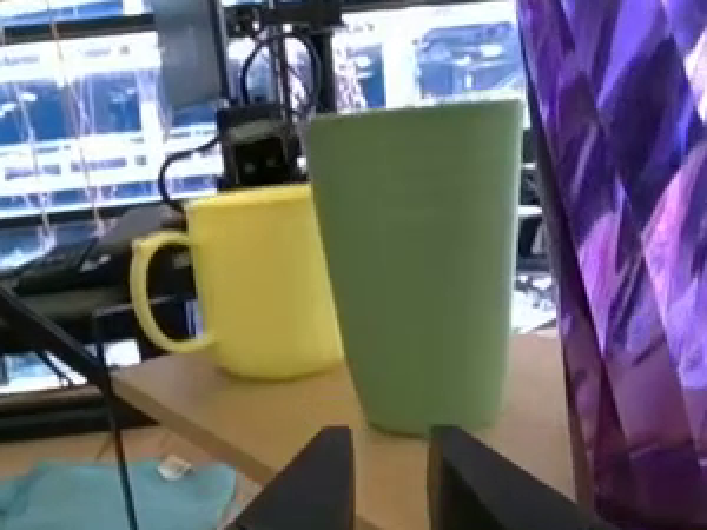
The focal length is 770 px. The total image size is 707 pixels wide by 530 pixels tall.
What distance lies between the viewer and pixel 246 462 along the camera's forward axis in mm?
300

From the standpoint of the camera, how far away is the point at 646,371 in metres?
0.185

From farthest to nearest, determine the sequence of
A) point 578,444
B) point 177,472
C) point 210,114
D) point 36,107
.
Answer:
point 36,107 > point 210,114 > point 177,472 > point 578,444

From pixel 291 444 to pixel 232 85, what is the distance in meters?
1.000

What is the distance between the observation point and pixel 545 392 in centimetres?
33.6

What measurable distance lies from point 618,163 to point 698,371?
5.2 centimetres

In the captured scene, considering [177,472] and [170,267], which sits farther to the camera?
[170,267]

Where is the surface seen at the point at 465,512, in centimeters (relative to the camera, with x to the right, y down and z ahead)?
(1.2, 2.8, 8.4)

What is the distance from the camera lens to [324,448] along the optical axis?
94 millimetres

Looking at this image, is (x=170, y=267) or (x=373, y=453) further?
(x=170, y=267)

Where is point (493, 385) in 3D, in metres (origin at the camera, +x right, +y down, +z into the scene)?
(0.055, 0.048, 0.301)

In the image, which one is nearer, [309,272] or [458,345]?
[458,345]

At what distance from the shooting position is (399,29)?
4.040 meters

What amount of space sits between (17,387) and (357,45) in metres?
3.381

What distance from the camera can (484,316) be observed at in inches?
11.34

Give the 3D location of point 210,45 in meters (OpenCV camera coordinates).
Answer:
(-0.226, -0.343, 1.228)

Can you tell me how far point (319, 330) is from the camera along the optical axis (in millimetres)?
383

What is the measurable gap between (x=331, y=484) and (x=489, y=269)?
21.0 cm

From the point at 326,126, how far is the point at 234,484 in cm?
41.5

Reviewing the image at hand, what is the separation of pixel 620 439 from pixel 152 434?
63.1 centimetres

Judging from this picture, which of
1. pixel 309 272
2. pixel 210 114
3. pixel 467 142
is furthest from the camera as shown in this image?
pixel 210 114

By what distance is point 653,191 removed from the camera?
0.173m

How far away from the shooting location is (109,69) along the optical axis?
12.458ft
